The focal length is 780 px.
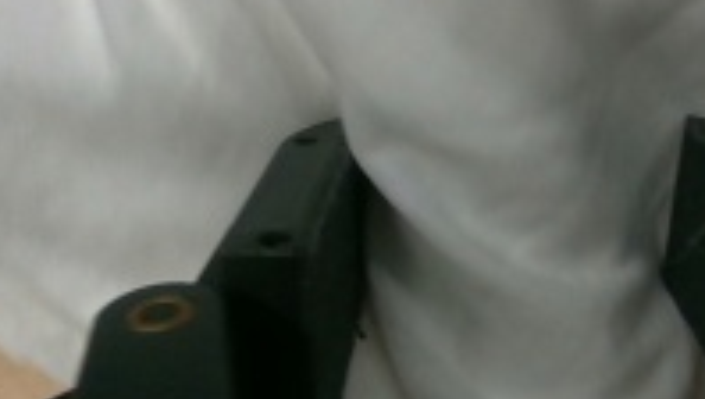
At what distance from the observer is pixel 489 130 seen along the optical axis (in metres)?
0.101

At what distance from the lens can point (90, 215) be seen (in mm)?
137

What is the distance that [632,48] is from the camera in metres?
0.106

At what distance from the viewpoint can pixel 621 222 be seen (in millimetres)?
100

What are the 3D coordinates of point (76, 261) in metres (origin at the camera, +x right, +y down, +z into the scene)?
(-0.046, 0.010, 0.138)

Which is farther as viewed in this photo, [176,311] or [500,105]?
[500,105]

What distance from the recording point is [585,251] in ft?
0.322

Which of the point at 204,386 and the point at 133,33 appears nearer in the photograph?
the point at 204,386

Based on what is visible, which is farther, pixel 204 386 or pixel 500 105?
pixel 500 105

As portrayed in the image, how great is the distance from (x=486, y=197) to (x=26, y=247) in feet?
0.280

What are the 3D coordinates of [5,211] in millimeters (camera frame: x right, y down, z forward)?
(-61, 2, 145)

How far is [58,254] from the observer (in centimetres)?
14.0

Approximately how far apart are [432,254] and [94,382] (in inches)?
1.91

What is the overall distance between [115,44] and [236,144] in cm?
2.9

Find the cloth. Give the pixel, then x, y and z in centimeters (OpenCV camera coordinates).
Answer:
[510, 258], at (2.1, 0.7, 9.9)

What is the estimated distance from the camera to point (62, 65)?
0.142 m

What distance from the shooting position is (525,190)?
3.91 inches
